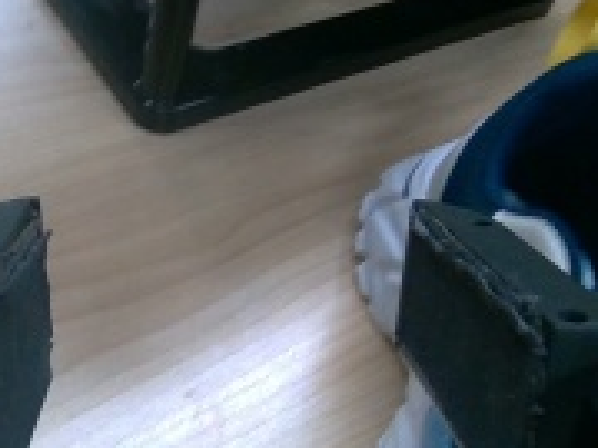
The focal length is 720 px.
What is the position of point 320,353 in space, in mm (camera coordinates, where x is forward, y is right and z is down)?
(253, 6, 45)

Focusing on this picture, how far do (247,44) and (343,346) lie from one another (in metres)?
0.146

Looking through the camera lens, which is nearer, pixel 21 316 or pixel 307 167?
pixel 21 316

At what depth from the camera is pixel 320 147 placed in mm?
316

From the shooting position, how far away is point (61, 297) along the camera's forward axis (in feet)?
0.772

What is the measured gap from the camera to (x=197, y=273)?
258 mm

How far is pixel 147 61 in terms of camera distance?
27.7 cm

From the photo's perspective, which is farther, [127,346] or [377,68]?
[377,68]

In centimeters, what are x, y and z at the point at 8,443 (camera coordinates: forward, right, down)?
(8.3, -3.6, 2.7)

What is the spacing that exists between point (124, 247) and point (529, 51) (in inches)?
10.10

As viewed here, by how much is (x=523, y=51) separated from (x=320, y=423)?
0.253 meters

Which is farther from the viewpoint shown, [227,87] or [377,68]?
[377,68]

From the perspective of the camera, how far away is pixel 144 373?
22.8 centimetres

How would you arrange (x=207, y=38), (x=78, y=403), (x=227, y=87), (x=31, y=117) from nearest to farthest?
(x=78, y=403), (x=31, y=117), (x=227, y=87), (x=207, y=38)

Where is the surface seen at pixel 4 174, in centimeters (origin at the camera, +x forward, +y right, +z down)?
(25.8, -11.1, -1.9)

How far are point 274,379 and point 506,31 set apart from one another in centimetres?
25.9

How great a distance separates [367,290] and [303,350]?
0.035m

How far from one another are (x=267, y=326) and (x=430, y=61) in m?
0.186

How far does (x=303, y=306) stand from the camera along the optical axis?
0.263 metres

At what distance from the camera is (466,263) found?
0.318 ft

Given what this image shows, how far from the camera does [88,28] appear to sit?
0.304 m

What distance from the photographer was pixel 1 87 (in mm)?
284

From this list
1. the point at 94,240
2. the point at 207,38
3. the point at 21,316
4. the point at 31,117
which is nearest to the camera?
the point at 21,316
